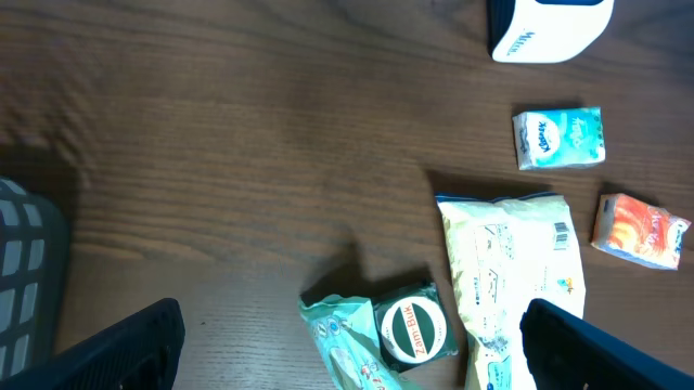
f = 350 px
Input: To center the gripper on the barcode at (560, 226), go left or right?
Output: Right
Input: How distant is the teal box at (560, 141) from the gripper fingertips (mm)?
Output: 305 mm
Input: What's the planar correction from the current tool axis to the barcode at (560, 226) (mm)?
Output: Right by 177 mm and down by 81 mm
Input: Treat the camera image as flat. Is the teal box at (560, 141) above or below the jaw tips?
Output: Above
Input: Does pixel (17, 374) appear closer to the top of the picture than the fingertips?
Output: No
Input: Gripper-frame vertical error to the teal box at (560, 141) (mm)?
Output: Down by 23 mm
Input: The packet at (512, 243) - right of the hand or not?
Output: Yes
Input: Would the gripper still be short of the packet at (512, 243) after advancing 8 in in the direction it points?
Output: No
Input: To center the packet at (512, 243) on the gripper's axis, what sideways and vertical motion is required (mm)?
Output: Right by 128 mm and down by 83 mm
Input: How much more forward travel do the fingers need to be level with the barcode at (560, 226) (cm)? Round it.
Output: 18 cm
